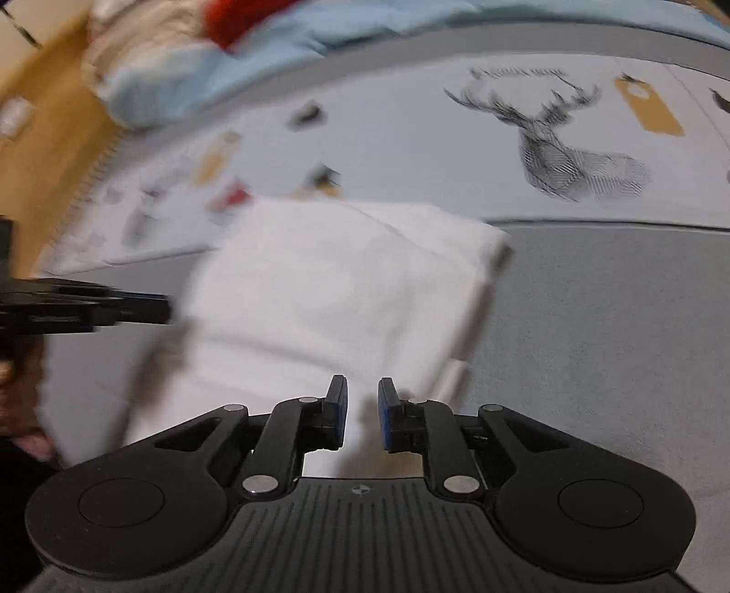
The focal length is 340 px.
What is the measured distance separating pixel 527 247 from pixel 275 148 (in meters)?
0.36

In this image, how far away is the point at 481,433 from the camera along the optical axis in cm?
8.2

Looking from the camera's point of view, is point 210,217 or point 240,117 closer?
point 210,217

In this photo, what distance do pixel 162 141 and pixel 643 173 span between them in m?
0.97

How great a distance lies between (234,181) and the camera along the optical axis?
0.43 metres

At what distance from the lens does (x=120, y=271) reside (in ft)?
1.56

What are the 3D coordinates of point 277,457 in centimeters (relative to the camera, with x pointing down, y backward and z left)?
(3.3, -6.6, 1.9)

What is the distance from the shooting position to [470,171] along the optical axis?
11.20 inches

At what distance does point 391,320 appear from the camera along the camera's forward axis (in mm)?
221

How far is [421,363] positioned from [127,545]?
189mm

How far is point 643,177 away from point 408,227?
0.23 metres

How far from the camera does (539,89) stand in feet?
0.99

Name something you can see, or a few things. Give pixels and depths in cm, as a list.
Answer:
- light blue blanket (319, 32): 52.2 cm

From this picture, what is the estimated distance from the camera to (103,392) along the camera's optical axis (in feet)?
1.16

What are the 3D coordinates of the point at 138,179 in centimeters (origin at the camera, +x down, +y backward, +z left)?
(-30.0, -64.4, 53.7)

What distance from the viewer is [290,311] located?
251 mm

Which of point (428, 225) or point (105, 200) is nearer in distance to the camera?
point (428, 225)

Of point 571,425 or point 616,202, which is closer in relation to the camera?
point 571,425
